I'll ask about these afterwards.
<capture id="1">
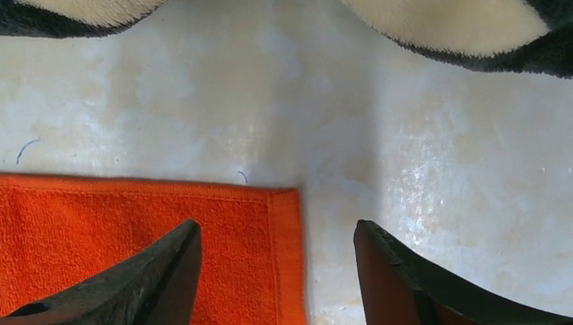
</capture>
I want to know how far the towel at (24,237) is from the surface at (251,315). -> 121 mm
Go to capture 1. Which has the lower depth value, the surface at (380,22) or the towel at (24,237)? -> the surface at (380,22)
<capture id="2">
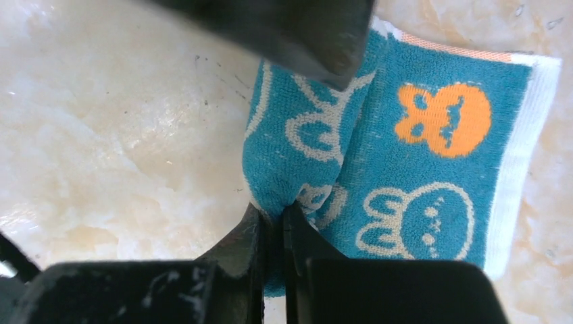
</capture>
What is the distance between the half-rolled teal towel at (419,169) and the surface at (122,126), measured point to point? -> 151 mm
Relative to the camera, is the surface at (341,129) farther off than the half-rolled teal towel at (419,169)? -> no
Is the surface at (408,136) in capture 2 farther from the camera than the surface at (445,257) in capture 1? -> no
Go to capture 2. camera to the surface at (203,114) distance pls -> 144 mm
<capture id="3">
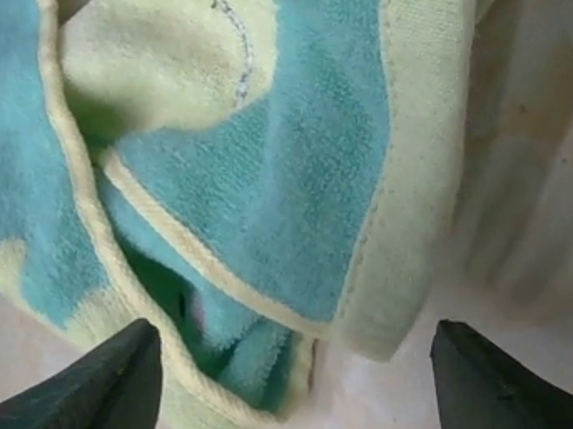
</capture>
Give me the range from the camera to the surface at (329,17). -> 137 mm
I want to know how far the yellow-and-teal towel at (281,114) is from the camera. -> 153 mm
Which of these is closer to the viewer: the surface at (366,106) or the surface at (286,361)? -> the surface at (366,106)
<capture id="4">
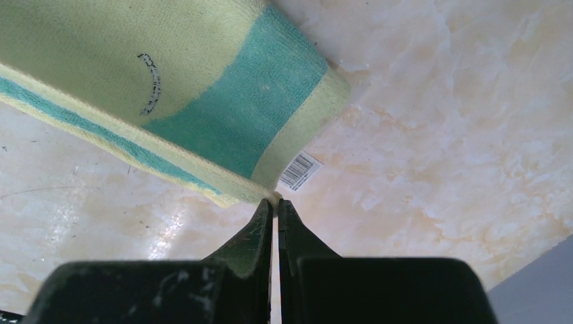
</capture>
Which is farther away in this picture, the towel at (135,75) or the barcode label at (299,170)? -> the barcode label
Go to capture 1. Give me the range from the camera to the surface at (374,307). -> 118 mm
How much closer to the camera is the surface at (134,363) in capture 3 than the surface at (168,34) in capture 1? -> 68 mm
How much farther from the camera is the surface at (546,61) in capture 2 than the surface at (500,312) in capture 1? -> 80 mm
